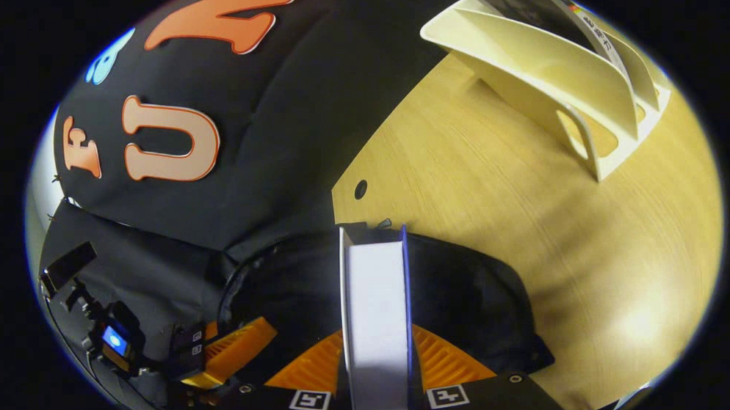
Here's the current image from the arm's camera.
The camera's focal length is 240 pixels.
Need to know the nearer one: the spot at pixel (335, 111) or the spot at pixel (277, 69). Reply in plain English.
Of the spot at pixel (335, 111) and the spot at pixel (277, 69), nearest the camera position is the spot at pixel (277, 69).
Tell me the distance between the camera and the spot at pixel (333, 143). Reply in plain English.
The camera is separated from the spot at pixel (333, 143) by 604 millimeters.
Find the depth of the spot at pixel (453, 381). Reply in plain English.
In this image, the depth of the spot at pixel (453, 381) is roughly 63 millimeters.
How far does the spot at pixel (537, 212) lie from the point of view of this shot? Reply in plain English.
In this image, the depth of the spot at pixel (537, 212) is roughly 249 millimeters.
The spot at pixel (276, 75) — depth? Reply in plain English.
Judging by eye, the spot at pixel (276, 75) is 395 millimeters from the camera.
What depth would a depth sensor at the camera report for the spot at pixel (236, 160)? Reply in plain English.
The spot at pixel (236, 160) has a depth from the camera of 537 millimeters.
